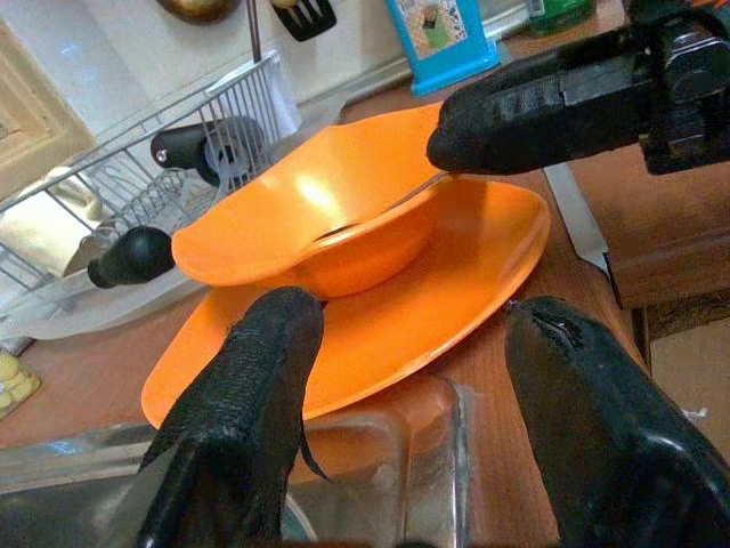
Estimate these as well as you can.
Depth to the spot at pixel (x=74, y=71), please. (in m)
Approximately 0.673 m.

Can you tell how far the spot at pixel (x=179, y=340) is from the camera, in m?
Its depth is about 0.285 m.

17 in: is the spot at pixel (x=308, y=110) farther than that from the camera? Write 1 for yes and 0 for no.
1

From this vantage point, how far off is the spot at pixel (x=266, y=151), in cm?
Roughly 59.0 cm from the viewpoint.

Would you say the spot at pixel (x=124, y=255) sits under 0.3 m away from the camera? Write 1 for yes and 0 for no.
0

